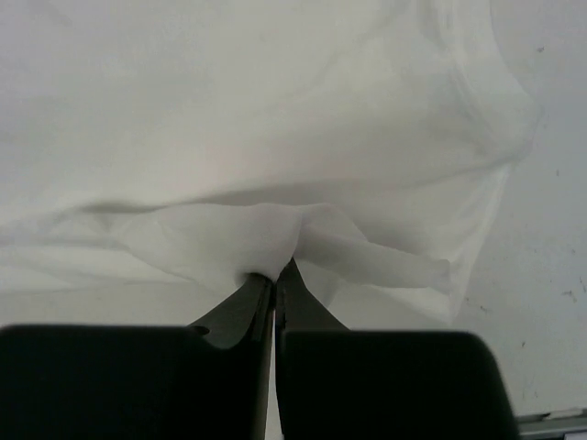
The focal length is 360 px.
Which is the more distant of the spot at (112, 161) and the spot at (150, 295)? Answer in JSON.

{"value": "spot at (150, 295)"}

From this vantage point, how far off is the spot at (359, 217) (m)? Answer in JSON.

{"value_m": 0.260}

Does the spot at (290, 166) sit beyond the 0.4 metres mark from the camera? Answer in JSON.

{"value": false}

